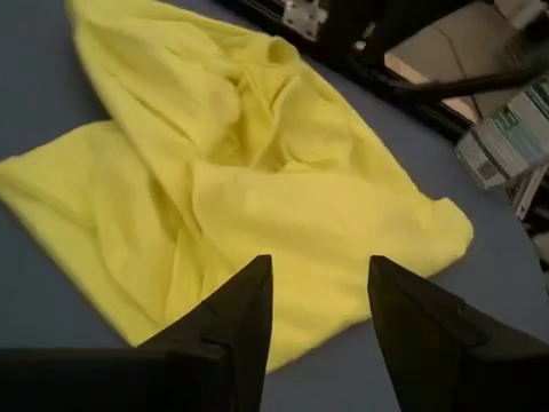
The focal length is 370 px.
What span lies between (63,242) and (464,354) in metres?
0.231

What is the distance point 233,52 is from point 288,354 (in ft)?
0.877

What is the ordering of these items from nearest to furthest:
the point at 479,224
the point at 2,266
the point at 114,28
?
the point at 2,266
the point at 114,28
the point at 479,224

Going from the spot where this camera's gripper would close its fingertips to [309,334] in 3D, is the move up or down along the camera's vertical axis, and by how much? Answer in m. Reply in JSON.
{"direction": "down", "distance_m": 0.067}

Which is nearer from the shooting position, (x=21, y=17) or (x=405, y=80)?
(x=21, y=17)

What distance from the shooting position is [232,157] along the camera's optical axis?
12.48 inches

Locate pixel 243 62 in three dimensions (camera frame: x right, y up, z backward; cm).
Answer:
(-2.8, 13.0, -33.9)

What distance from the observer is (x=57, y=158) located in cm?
25.1

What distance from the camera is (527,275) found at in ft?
1.543

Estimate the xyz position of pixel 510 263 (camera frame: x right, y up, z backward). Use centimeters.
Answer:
(31.1, -7.6, -46.7)

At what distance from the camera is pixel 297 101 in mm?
344

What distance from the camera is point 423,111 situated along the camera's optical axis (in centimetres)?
56.8

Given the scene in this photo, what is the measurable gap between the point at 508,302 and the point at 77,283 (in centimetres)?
44.0

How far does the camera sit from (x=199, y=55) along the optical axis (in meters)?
0.312

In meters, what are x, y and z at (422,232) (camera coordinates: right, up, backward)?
(0.144, -0.026, -0.352)

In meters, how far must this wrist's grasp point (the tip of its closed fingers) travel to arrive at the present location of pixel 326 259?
0.159

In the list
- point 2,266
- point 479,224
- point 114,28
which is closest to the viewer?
point 2,266

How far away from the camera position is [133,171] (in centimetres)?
25.0

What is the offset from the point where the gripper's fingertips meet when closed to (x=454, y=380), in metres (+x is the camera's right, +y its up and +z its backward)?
(0.014, -0.009, 0.048)

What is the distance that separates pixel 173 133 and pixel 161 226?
6.6 cm

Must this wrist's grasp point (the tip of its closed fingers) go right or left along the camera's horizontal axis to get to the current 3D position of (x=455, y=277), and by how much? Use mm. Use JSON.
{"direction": "right", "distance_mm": 183}

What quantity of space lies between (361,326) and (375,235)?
0.077m

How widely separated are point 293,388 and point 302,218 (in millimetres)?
115

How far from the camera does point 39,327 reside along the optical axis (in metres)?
0.202

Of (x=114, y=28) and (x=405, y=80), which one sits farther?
(x=405, y=80)

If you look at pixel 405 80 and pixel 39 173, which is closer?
pixel 39 173

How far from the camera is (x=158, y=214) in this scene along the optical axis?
9.60 inches
